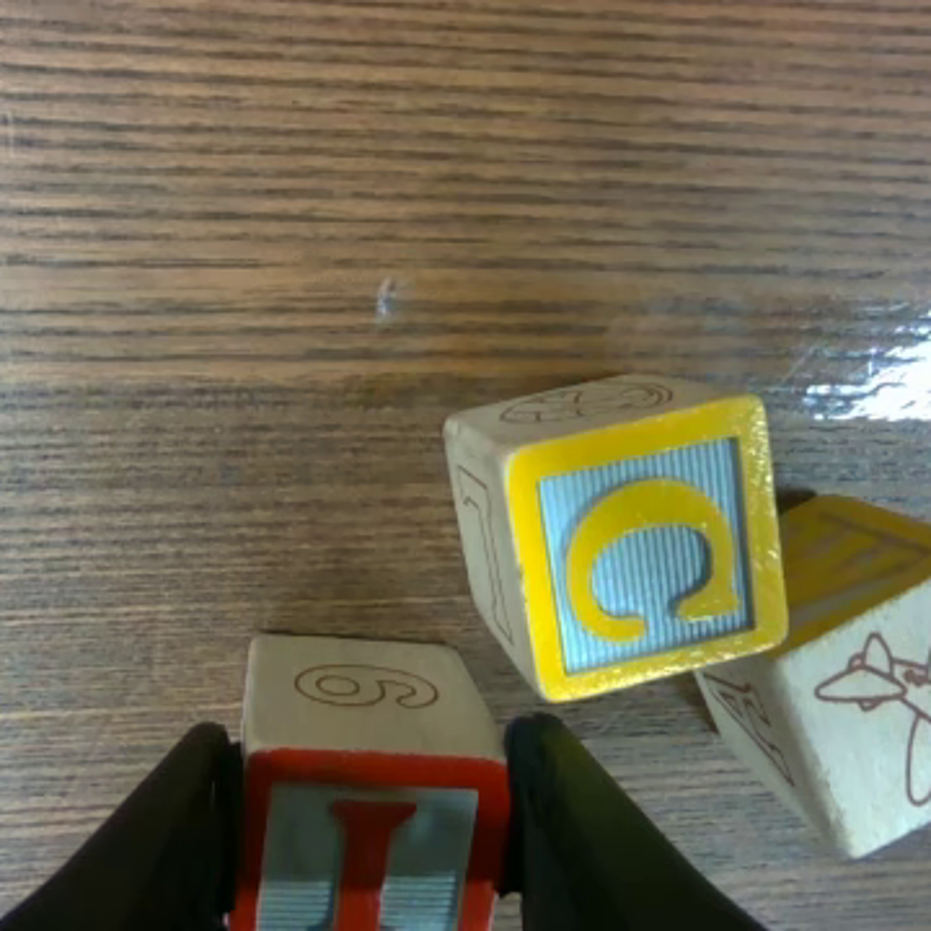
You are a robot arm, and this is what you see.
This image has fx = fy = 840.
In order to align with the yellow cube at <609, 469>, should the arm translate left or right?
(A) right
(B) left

A

